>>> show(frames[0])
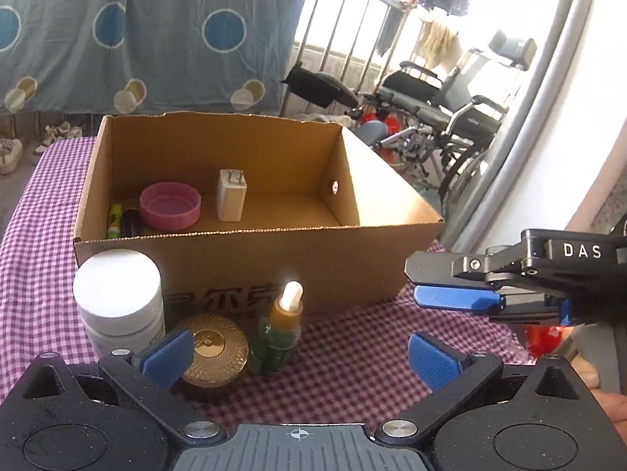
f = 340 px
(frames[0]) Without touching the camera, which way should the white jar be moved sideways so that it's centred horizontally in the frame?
right

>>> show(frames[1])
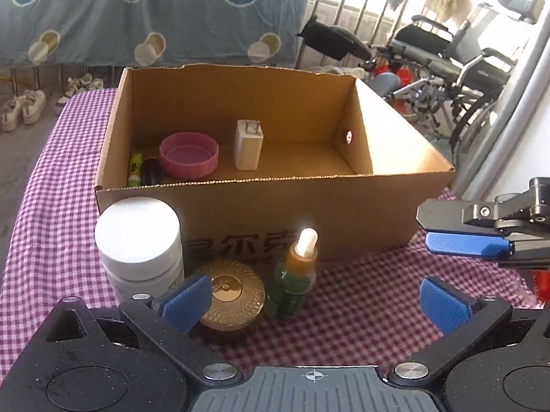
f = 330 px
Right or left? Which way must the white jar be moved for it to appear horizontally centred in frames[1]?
right

